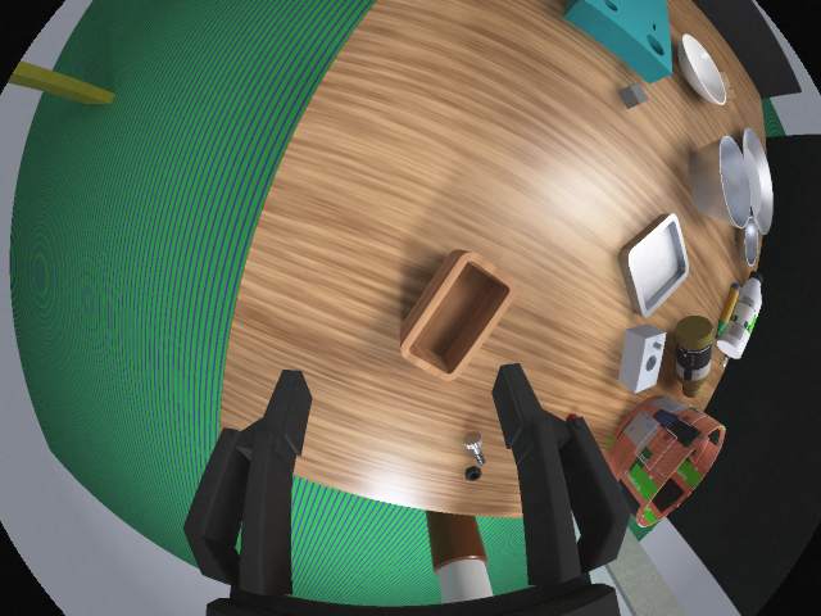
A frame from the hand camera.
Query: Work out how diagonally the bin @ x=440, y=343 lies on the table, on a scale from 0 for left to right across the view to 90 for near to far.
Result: 57°.
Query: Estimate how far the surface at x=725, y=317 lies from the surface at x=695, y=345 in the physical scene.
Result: 15cm.
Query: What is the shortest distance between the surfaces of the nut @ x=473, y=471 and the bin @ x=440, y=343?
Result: 14cm.
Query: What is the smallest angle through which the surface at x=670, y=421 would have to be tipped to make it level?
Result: 85°.
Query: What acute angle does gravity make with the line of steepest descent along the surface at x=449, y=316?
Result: 90°.
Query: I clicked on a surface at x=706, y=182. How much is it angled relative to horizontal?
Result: 77°.
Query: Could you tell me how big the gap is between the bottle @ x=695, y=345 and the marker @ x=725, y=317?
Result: 7cm.
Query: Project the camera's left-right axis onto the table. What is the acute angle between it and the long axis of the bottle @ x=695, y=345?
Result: 62°.
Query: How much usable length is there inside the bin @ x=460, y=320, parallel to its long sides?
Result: 8cm.
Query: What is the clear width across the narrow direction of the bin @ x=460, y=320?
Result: 4cm.
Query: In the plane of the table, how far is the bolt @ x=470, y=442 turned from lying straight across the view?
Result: 68°.
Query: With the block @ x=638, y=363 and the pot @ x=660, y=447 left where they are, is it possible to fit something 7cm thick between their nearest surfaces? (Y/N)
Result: N.
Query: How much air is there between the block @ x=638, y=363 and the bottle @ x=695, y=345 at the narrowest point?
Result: 5cm.
